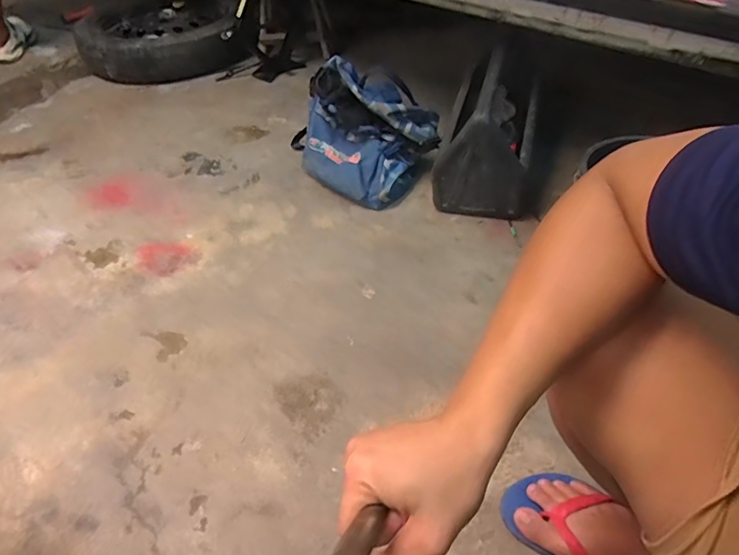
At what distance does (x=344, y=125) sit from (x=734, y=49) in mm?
806

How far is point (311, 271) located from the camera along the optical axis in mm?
1074

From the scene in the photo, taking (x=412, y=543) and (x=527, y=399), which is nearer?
(x=412, y=543)

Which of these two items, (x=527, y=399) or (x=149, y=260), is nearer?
(x=527, y=399)

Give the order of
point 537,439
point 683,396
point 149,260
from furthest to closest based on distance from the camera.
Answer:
point 149,260 > point 537,439 > point 683,396

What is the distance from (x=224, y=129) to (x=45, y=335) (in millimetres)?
868

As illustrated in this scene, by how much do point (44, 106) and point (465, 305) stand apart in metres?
1.619

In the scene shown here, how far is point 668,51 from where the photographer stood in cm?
91.2

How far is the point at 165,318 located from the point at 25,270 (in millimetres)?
402

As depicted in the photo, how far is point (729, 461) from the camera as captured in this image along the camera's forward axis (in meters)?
0.373

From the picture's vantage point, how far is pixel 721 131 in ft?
1.021

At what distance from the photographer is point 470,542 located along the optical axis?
68.2 centimetres

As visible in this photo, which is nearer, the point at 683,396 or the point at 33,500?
the point at 683,396

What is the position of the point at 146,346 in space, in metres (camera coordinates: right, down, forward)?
(-0.437, 0.135, 0.992)

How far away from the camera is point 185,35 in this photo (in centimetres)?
182.9

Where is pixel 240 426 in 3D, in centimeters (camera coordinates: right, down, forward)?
(-21.4, 24.8, 83.7)

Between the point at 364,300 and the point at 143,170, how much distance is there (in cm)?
87.0

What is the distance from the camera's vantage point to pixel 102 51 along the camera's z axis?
182.0 cm

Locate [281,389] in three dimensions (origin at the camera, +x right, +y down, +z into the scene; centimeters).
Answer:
(-15.4, 19.8, 88.4)

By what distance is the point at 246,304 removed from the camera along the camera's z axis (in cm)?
102.4

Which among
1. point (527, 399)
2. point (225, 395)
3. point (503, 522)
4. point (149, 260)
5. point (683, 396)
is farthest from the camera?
point (149, 260)

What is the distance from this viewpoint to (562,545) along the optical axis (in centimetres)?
63.4

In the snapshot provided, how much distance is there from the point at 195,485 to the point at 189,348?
28.4 cm
